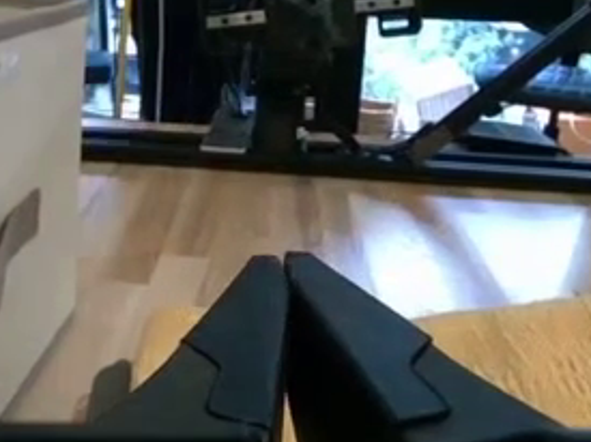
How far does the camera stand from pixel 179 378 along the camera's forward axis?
2.63 inches

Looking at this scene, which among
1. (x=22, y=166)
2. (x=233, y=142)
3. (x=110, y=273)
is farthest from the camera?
(x=233, y=142)

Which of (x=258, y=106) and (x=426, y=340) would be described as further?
(x=258, y=106)

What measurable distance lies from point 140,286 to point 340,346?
41.9cm

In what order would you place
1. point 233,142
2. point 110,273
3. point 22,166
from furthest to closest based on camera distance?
point 233,142 > point 110,273 > point 22,166

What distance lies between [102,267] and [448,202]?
344mm

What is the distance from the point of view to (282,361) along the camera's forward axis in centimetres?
7.7

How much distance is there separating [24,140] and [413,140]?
505mm

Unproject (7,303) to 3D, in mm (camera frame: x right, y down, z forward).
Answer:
(-145, 42, 337)

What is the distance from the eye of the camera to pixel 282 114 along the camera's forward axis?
0.74 m

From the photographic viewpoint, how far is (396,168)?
0.75m

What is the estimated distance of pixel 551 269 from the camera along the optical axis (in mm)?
569

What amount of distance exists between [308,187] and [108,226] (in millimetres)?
213

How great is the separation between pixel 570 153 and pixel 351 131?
254mm

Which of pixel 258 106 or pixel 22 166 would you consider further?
pixel 258 106

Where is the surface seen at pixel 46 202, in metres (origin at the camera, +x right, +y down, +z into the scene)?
(-0.139, -0.010, 0.373)

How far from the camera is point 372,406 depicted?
2.56 inches

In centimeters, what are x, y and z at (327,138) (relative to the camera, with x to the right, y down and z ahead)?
(3.3, -9.3, 78.2)

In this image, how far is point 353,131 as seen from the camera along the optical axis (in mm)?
795

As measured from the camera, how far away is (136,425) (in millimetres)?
57

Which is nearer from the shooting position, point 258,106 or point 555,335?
point 555,335

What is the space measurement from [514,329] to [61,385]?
0.23 metres

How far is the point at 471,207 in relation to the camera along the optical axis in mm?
680
